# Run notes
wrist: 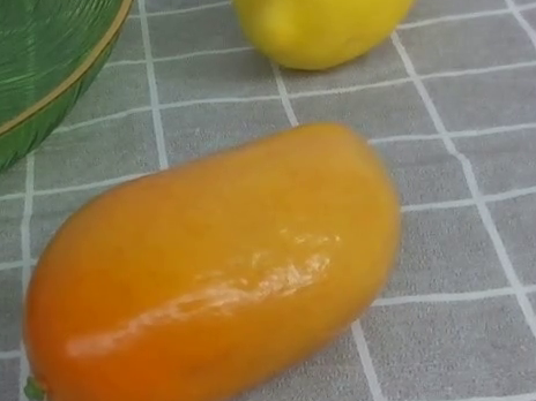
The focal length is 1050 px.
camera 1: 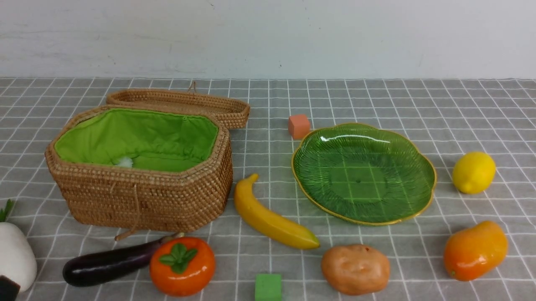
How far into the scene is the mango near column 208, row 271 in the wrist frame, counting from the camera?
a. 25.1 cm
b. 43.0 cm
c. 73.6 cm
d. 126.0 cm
a
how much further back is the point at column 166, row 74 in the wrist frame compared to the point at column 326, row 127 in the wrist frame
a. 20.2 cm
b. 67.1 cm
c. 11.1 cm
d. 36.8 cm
c
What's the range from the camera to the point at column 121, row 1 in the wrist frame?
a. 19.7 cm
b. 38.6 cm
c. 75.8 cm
b
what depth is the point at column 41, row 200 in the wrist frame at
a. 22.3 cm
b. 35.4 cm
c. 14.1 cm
b
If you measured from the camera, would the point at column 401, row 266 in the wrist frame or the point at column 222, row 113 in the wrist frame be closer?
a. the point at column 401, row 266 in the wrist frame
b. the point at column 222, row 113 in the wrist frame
a
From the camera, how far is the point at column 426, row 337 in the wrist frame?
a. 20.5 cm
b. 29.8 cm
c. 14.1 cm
b
